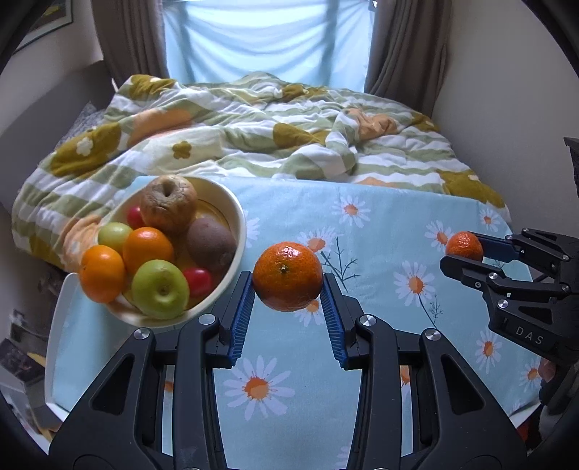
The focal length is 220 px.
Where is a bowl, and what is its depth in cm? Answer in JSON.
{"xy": [218, 203], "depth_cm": 27.2}
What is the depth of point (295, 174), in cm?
49.0
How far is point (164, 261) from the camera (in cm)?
16.8
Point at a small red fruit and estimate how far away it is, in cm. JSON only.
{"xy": [199, 280], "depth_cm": 19.5}
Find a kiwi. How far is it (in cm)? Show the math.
Pixel: (212, 245)
Edge pixels: (199, 266), (220, 223)
Size in pixels = sqrt((220 - 199)**2 + (266 - 223)**2) = 48 px
Actual size ~ 4.8 cm
Depth = focal length * actual size / size in pixels = 220 * 4.8 / 48 = 22.0 cm
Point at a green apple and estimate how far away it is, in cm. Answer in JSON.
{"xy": [159, 287], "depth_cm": 15.2}
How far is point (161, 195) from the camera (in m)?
0.217
